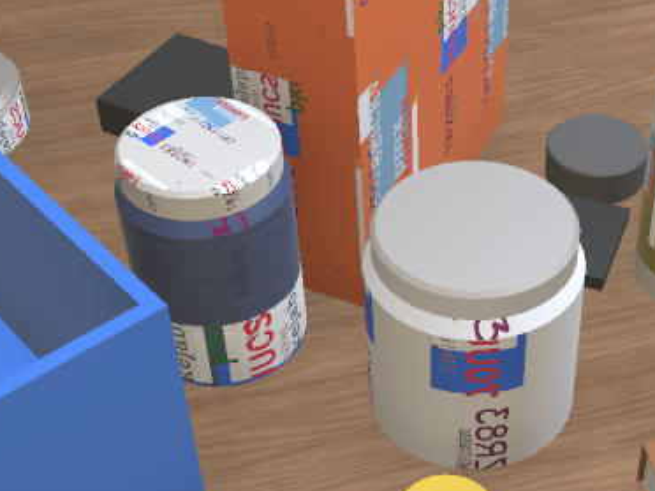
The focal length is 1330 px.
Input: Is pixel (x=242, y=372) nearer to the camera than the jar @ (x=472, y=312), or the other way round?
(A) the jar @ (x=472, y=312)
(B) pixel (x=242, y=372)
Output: (A)
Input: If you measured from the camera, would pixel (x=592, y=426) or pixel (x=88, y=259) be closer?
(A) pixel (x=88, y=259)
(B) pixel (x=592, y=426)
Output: (A)
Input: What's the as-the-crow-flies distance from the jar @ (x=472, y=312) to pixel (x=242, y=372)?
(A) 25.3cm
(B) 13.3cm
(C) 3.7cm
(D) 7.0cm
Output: (B)
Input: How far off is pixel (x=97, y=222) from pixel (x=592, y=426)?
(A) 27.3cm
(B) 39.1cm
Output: (A)
